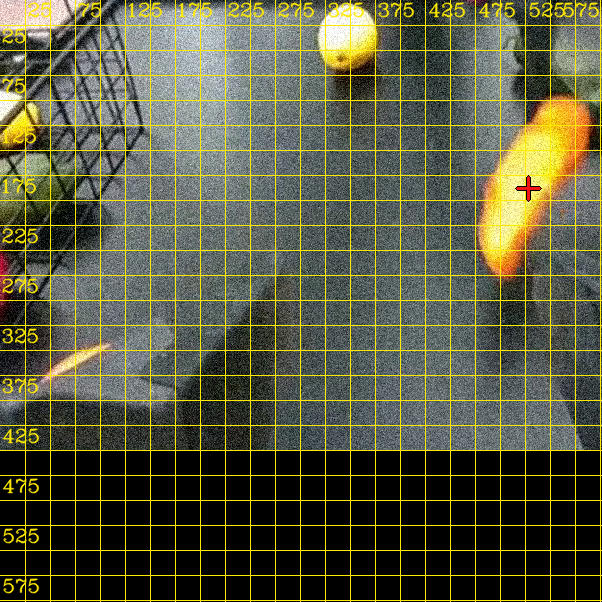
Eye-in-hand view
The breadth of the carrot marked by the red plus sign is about 3.1 centimeters.
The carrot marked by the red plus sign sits 28.5 centimeters from the camera.
